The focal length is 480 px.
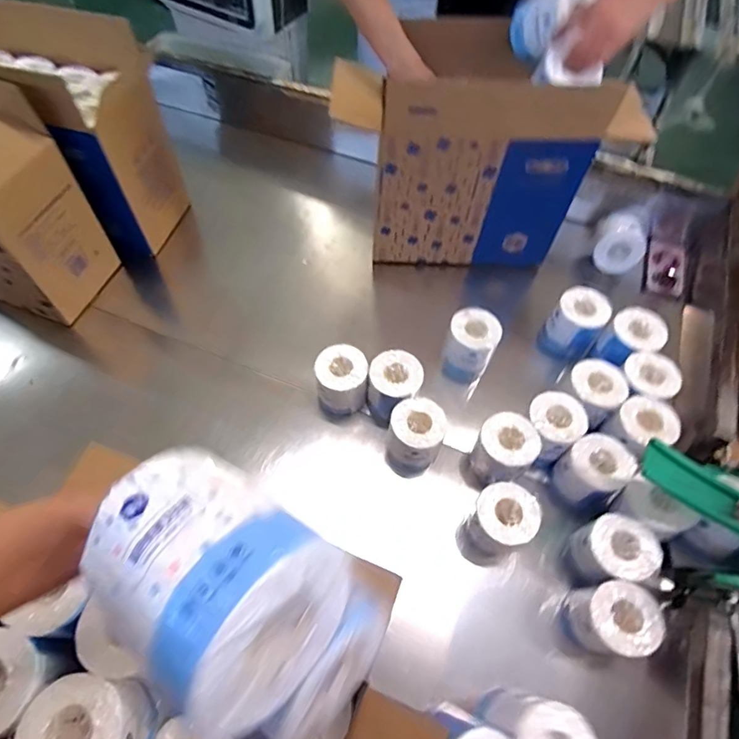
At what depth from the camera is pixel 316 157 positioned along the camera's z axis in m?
1.848

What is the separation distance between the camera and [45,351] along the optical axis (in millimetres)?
1067

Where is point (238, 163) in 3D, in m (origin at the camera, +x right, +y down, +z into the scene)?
(-0.524, -0.818, 1.907)

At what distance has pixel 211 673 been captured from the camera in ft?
0.609

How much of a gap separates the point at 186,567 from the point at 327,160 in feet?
6.090

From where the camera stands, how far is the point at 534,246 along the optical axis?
1.141 m

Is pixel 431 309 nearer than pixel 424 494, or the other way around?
pixel 424 494

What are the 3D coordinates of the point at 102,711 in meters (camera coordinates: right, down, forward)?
(-0.259, 0.331, 0.443)

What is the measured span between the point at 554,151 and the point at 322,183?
3.837ft

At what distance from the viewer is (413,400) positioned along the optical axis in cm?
87.8

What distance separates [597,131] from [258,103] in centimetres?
124.4

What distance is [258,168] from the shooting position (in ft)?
6.309

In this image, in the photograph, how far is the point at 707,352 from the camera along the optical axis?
3.229 feet

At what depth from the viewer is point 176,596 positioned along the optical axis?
197 mm

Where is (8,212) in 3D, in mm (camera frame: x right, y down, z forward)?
(-641, -278, 821)

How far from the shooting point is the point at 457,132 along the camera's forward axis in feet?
2.938

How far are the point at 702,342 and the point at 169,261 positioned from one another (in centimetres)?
121.9

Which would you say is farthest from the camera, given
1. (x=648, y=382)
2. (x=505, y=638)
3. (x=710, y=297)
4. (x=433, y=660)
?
(x=710, y=297)

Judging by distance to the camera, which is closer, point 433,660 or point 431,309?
point 433,660

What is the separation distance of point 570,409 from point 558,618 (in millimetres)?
347

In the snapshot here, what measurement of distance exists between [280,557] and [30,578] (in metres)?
0.225

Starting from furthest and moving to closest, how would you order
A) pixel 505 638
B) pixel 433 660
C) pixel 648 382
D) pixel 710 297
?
pixel 710 297 → pixel 648 382 → pixel 505 638 → pixel 433 660

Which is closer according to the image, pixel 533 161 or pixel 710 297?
pixel 533 161
